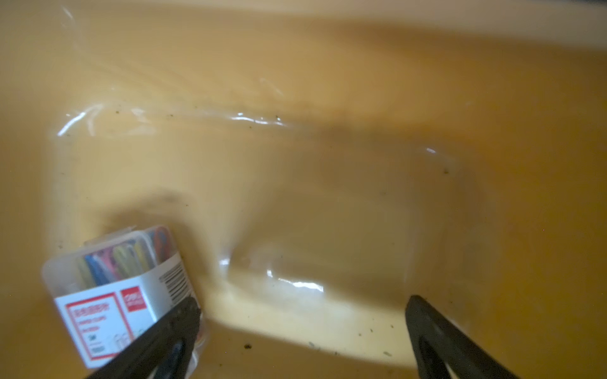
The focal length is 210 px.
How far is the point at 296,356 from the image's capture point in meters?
0.115

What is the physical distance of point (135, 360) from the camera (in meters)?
0.063

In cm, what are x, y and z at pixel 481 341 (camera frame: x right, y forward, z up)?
(8.6, 10.2, -6.9)

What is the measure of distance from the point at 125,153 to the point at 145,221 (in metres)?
0.034

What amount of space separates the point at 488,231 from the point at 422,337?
0.172ft

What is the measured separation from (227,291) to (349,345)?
0.069 metres

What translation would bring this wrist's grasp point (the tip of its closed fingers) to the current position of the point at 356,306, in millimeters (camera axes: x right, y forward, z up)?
(27, 12, -5)

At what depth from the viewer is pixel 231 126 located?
0.100m

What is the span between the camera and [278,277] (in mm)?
109

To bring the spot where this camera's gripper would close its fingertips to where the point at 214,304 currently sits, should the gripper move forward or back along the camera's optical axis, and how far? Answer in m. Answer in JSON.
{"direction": "forward", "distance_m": 0.020}

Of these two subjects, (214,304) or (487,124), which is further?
(214,304)

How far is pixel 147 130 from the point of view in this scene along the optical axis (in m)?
0.105

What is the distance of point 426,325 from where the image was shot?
7.9cm

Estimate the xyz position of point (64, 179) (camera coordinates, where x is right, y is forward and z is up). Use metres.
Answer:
(-0.127, 0.113, 0.004)

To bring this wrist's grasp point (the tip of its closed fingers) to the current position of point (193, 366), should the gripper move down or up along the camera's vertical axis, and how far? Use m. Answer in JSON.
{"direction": "down", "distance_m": 0.034}

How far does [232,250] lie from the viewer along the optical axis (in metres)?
0.110

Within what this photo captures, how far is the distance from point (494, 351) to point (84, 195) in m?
0.222

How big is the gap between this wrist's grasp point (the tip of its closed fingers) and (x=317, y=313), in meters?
0.019

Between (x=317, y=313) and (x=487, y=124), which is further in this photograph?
(x=317, y=313)

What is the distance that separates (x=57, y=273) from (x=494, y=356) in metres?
0.207

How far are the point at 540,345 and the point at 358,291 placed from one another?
8.7cm

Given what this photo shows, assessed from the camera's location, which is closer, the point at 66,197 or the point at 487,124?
the point at 487,124

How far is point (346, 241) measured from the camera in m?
0.103

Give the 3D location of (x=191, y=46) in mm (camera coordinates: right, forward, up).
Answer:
(-51, 97, 60)

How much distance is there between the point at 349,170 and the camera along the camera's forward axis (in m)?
0.097
